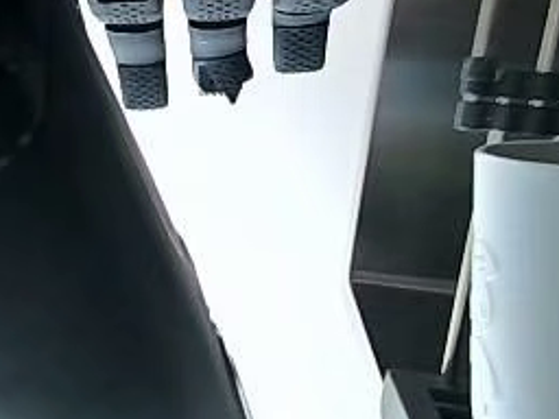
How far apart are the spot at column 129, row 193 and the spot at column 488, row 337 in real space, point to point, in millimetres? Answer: Approx. 222 millimetres.
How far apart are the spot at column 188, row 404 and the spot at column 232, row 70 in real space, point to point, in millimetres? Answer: Approx. 122 millimetres.
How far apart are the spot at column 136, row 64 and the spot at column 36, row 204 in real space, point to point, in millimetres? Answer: Approx. 102 millimetres.
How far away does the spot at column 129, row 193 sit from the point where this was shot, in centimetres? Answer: Approx. 7.5 centimetres.
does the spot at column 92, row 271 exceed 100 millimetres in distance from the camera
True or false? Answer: False.
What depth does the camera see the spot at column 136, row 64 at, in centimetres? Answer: Approx. 16.2 centimetres.
